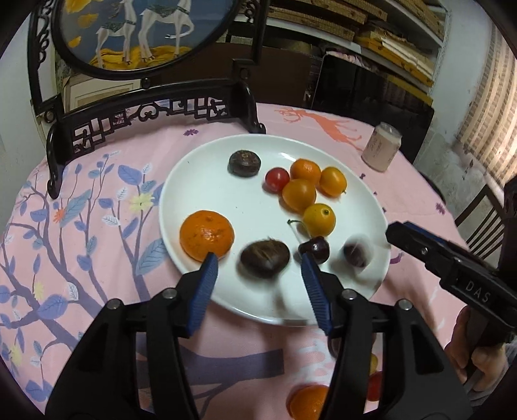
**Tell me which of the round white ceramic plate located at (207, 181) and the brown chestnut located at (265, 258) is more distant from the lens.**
The round white ceramic plate.

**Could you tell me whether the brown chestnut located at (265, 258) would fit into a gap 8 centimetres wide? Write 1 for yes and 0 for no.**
1

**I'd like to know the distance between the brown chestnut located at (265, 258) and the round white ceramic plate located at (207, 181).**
Roughly 123 millimetres.

